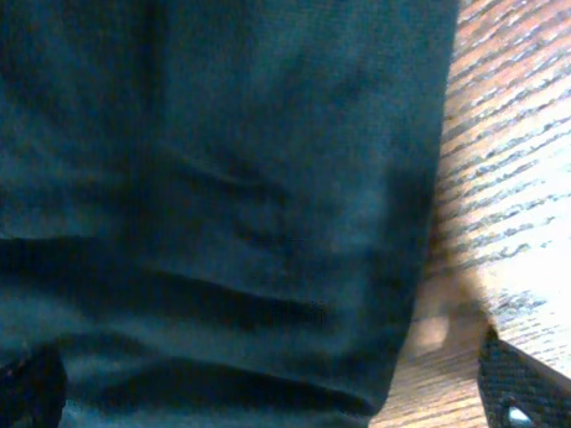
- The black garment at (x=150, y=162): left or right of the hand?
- Left.
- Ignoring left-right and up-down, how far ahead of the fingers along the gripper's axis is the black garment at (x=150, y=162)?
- 1.6 cm.
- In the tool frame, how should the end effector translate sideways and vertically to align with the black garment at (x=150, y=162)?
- 2.4 cm to the left / 4.5 cm up.
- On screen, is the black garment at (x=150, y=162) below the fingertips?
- No.
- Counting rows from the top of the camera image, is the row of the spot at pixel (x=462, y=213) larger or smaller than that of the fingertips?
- Smaller.
